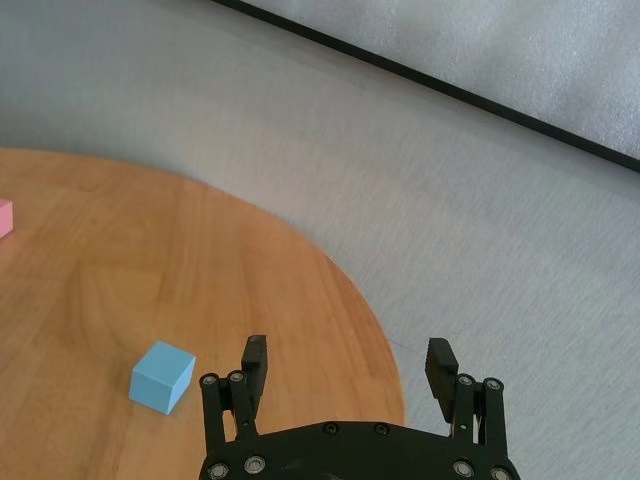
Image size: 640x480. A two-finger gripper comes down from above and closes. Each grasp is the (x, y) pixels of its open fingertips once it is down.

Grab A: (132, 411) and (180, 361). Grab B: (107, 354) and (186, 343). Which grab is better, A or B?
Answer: A

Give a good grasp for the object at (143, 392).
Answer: [[127, 370], [196, 401]]

